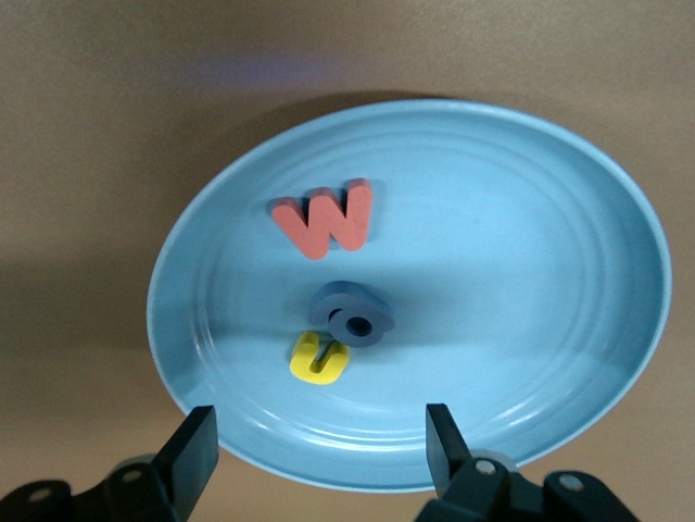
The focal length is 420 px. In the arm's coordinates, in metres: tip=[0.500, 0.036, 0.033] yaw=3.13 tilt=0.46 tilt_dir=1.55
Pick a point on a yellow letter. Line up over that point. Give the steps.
Yellow letter: pixel (315, 374)
Where the gripper would land: (325, 363)
Offset right in the picture ≈ -0.004 m
Offset up in the picture ≈ -0.006 m
Picture right, in the arm's axes = (cos(yaw), sin(yaw)) = (cos(3.13), sin(3.13)) = (-1.000, 0.012)
Picture up, in the arm's axes = (-sin(yaw), cos(yaw)) = (-0.012, -1.000)
Move = offset right * picture right + offset up * picture up = -0.004 * (-1.000, 0.012) + (-0.006) * (-0.012, -1.000) = (0.004, 0.006) m
New position = tip + move = (0.500, 0.036) + (0.004, 0.006) = (0.504, 0.042) m
Length of the move = sqrt(0.004^2 + 0.006^2) = 0.007 m
Lined up before moving (within 0.02 m)? 0.007 < 0.02, so yes
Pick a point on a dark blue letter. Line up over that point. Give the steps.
Dark blue letter: pixel (349, 315)
Where the gripper would land: (325, 363)
Offset right in the picture ≈ 0.012 m
Offset up in the picture ≈ 0.027 m
Picture right, in the arm's axes = (cos(yaw), sin(yaw)) = (cos(3.13), sin(3.13)) = (-1.000, 0.012)
Picture up, in the arm's axes = (-sin(yaw), cos(yaw)) = (-0.012, -1.000)
Move = offset right * picture right + offset up * picture up = 0.012 * (-1.000, 0.012) + 0.027 * (-0.012, -1.000) = (-0.012, -0.027) m
New position = tip + move = (0.500, 0.036) + (-0.012, -0.027) = (0.488, 0.009) m
Length of the move = sqrt((-0.012)^2 + (-0.027)^2) = 0.030 m
Lined up before moving (within 0.02 m)? 0.030 >= 0.02, so no
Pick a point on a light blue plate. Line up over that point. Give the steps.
Light blue plate: pixel (544, 219)
Where the gripper would land: (325, 363)
Offset right in the picture ≈ 0.085 m
Offset up in the picture ≈ 0.067 m
Picture right, in the arm's axes = (cos(yaw), sin(yaw)) = (cos(3.13), sin(3.13)) = (-1.000, 0.012)
Picture up, in the arm's axes = (-sin(yaw), cos(yaw)) = (-0.012, -1.000)
Move = offset right * picture right + offset up * picture up = 0.085 * (-1.000, 0.012) + 0.067 * (-0.012, -1.000) = (-0.086, -0.066) m
New position = tip + move = (0.500, 0.036) + (-0.086, -0.066) = (0.414, -0.030) m
Length of the move = sqrt((-0.086)^2 + (-0.066)^2) = 0.108 m
Lined up before moving (within 0.02 m)? 0.108 >= 0.02, so no
